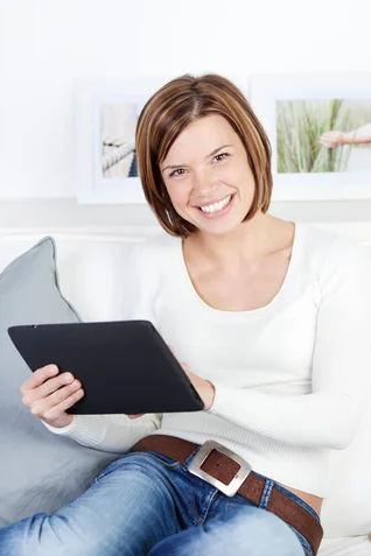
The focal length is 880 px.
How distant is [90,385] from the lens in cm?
138

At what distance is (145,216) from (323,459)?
87 cm

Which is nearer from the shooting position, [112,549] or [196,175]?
[112,549]

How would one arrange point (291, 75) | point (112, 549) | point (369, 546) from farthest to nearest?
point (291, 75)
point (369, 546)
point (112, 549)

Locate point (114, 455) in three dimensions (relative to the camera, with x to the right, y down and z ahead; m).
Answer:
(-0.13, 0.34, 1.68)

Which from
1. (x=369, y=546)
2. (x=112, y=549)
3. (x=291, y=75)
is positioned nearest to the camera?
(x=112, y=549)

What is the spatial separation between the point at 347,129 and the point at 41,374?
1130mm

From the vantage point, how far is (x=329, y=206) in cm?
220

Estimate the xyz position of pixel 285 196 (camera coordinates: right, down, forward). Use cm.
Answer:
(25, -20, 219)

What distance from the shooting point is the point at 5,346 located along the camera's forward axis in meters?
1.65

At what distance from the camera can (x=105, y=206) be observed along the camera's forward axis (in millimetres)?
2226

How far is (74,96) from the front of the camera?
2.20 m

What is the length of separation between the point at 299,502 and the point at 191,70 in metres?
1.15

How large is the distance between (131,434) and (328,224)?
2.31 ft

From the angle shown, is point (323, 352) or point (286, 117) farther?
point (286, 117)

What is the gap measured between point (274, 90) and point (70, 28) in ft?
1.76

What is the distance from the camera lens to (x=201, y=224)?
5.55 feet

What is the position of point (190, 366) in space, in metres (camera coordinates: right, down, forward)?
(0.01, 0.17, 1.65)

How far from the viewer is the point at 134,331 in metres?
1.25

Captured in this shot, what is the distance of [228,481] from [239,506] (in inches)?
3.5

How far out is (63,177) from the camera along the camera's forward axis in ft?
7.33

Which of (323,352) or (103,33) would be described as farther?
(103,33)

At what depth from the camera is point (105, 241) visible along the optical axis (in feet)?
6.21
